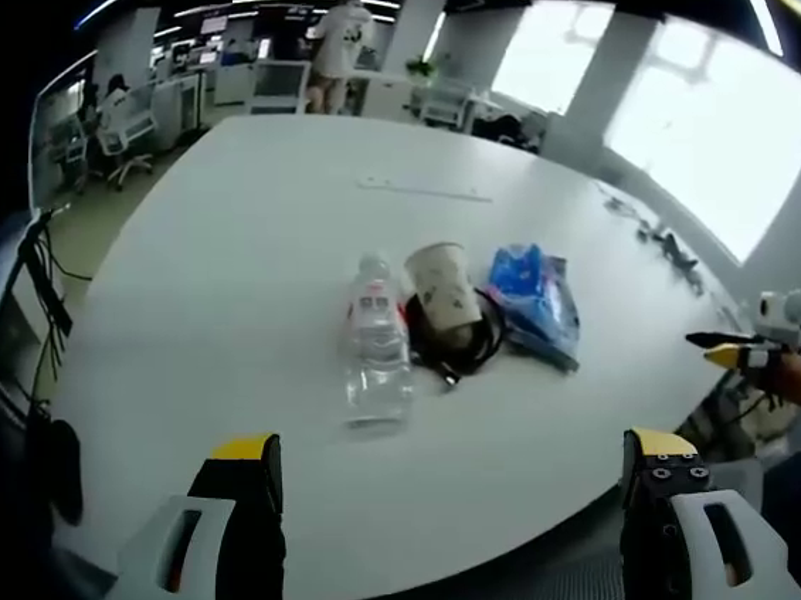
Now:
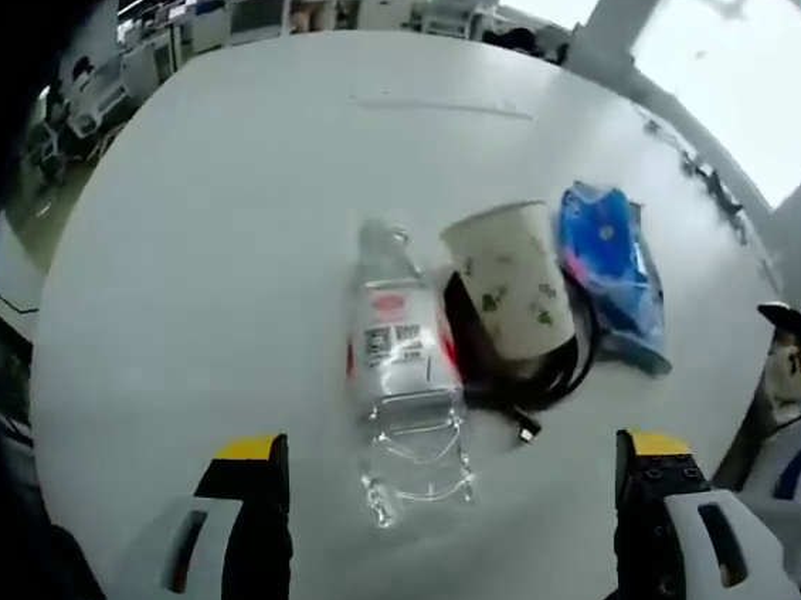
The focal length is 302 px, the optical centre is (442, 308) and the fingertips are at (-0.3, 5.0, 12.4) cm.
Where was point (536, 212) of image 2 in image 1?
[455, 249]
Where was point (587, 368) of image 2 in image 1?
[495, 349]
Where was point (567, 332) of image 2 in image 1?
[474, 316]
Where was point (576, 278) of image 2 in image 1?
[492, 298]
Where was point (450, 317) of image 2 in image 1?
[408, 313]
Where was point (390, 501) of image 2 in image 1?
[359, 405]
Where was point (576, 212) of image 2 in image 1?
[504, 263]
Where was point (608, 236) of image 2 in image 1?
[526, 276]
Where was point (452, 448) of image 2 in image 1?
[402, 379]
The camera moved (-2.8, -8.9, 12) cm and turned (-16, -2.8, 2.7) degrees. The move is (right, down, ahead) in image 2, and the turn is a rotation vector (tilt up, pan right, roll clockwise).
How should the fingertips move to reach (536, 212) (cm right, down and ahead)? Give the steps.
Match in image 1: (455, 249)
Lens distortion: too large to triangulate
Estimated depth: about 14.7 cm
Right of the camera: about 4.9 cm
Down from the camera: about -5.0 cm
Offset = (right, down, depth) - fingertips = (4.9, -5.0, 14.7) - (-0.3, 5.0, 12.4) = (5.2, -10.0, 2.3) cm
Between the fingers? no
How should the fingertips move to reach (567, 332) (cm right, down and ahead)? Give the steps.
Match in image 1: (474, 316)
Lens distortion: small
Without the rotation = (474, 316) rotated by (16, 2.8, -2.7) degrees = (489, 228)
Disparity in y = 228 - 332 = -104 px
Pixels from centre = 228 - 308 = -80 px
Depth = (focal length * move down - pixels from centre * move ahead) / disparity = (302 * (-8.9) - (-80) * 12) / (-104) = (-2687.8 - (-960)) / (-104) = -1727.8 / (-104) = 16.6 cm
Right of the camera: about 7.3 cm
Down from the camera: about 1.4 cm
Offset = (right, down, depth) - fingertips = (7.3, 1.4, 16.6) - (-0.3, 5.0, 12.4) = (7.6, -3.6, 4.2) cm
Between the fingers? no
